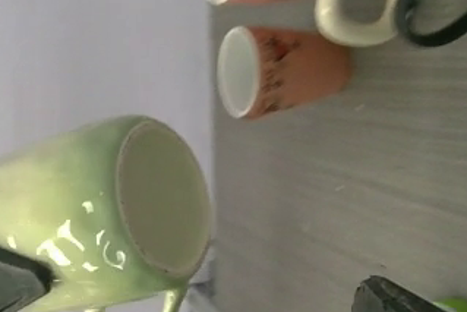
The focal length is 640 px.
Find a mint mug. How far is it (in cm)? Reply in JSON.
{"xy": [94, 202], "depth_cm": 25.5}
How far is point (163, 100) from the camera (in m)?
0.832
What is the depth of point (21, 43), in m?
0.750
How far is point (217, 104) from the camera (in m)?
0.758
